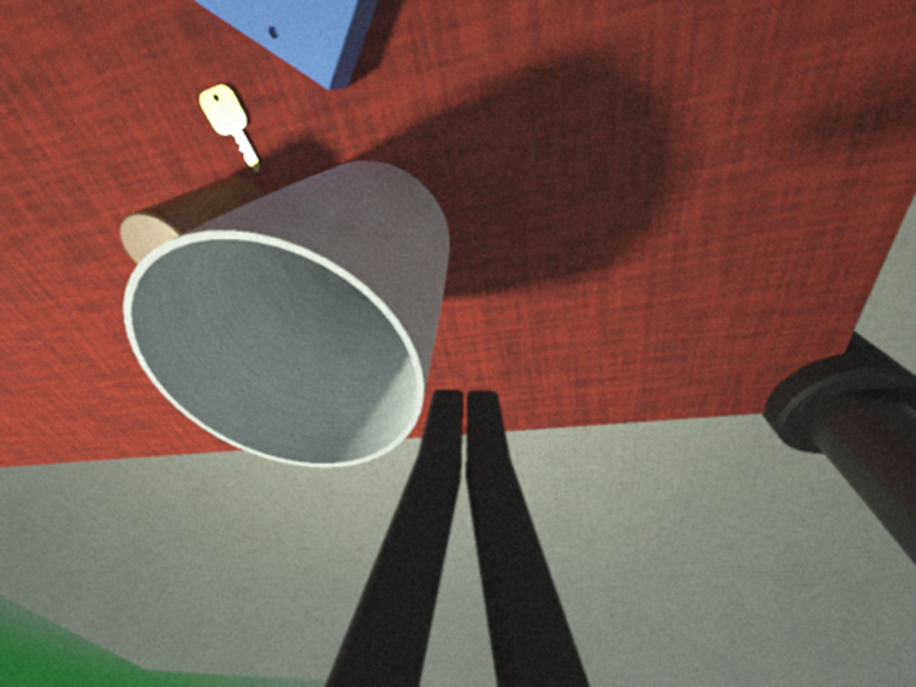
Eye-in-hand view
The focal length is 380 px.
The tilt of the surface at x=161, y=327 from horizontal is 89 degrees.
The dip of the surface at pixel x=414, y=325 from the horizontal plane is 89 degrees.
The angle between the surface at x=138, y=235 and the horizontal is 0 degrees.
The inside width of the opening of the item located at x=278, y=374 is 104 mm.
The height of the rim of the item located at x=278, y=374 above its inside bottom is 136 mm.
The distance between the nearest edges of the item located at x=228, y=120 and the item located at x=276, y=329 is 31 mm.
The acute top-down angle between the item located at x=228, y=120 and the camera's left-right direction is 73 degrees.
